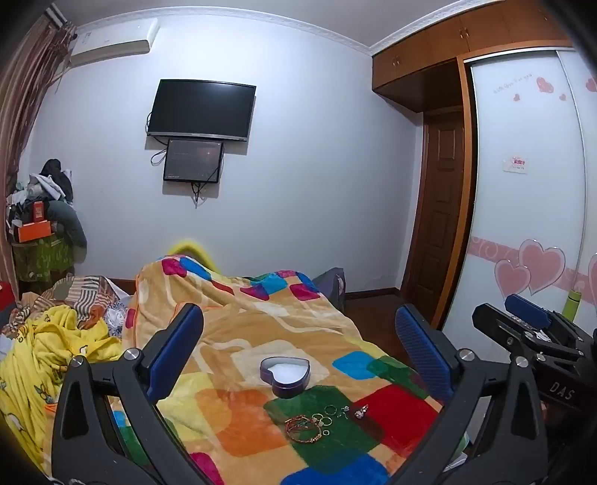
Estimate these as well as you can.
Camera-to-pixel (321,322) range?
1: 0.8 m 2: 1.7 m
1
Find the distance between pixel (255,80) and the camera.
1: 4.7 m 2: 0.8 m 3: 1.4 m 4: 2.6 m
3
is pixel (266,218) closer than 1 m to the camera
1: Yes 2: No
2
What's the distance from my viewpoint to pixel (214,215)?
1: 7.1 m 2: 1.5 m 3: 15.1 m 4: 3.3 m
2
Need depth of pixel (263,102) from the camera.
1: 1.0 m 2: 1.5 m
2
